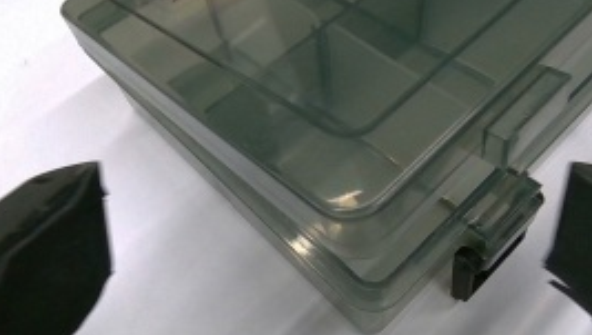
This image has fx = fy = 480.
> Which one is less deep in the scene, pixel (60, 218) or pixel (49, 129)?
Pixel (60, 218).
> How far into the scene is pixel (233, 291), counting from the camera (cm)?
14.1 cm.
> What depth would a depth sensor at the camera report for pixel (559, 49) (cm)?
11.8 cm.
